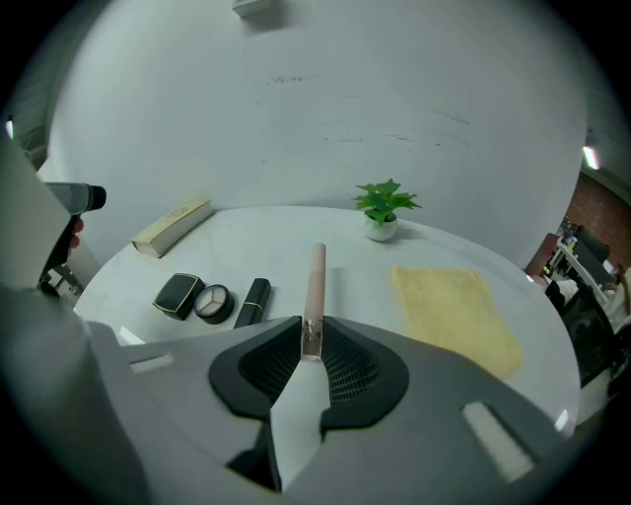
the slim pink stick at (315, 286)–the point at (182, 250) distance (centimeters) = 33.8
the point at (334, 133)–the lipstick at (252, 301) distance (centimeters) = 37.5
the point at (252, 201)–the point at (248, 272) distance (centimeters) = 27.6
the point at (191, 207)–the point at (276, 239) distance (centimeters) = 31.1
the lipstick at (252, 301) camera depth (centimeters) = 15.3
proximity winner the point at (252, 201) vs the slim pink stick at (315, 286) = slim pink stick at (315, 286)
